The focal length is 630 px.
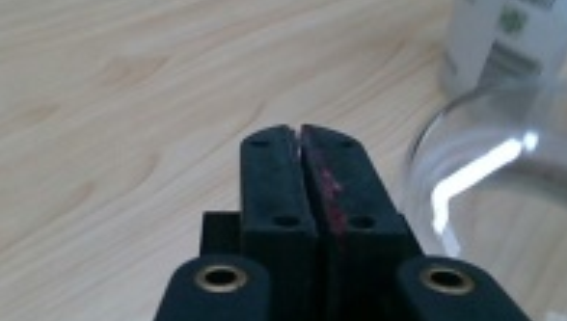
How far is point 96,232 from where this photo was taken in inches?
9.89

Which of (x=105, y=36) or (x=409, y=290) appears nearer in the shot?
(x=409, y=290)

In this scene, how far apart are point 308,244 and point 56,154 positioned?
22.5cm

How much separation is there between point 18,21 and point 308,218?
0.322 metres

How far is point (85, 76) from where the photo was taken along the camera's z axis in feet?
1.059

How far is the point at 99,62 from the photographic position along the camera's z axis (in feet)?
1.090

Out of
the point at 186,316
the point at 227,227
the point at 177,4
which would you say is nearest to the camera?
the point at 186,316

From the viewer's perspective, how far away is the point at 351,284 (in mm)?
82

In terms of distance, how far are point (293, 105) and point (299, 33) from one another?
68 millimetres

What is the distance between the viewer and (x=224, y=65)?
0.343m

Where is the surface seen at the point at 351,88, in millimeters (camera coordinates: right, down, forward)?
(36, -39, 341)

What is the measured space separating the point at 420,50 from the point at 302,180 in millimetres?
295

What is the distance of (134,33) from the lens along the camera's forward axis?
1.166 ft

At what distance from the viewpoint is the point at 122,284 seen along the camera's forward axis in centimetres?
23.5

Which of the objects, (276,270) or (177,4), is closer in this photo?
(276,270)

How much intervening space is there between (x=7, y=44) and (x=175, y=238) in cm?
16.5

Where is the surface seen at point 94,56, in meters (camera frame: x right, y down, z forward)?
(-0.104, -0.057, 0.336)

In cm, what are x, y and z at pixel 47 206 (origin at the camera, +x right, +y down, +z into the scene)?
(-9.9, 1.9, 25.8)

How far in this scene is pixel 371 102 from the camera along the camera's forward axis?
333 millimetres

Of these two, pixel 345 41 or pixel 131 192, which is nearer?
pixel 131 192

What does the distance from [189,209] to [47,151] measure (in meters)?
0.074

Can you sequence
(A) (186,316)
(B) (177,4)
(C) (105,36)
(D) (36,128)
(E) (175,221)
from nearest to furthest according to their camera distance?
(A) (186,316) → (E) (175,221) → (D) (36,128) → (C) (105,36) → (B) (177,4)

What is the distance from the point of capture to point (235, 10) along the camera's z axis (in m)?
0.386
